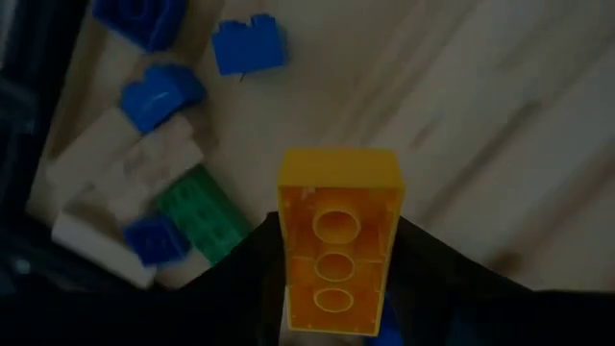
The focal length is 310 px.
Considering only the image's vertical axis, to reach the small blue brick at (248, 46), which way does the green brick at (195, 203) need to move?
Up.
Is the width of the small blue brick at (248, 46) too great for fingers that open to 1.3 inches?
No.
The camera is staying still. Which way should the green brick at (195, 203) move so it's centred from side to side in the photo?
Right.
